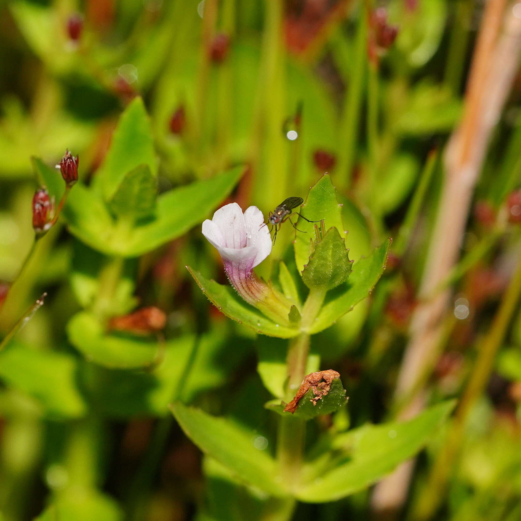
Query: Judging from the image, how far is the small fly seen at (285, 214) from the pink-tinged flower seen at (246, 256)?
Result: About 1.3cm.
Query: Need to know how long the green foliage seen at (372, 454) is before moving on.
Result: About 1.9cm.
Query: What does the pink-tinged flower seen at (246, 256) measure lengthwise?
Result: About 1.1cm.
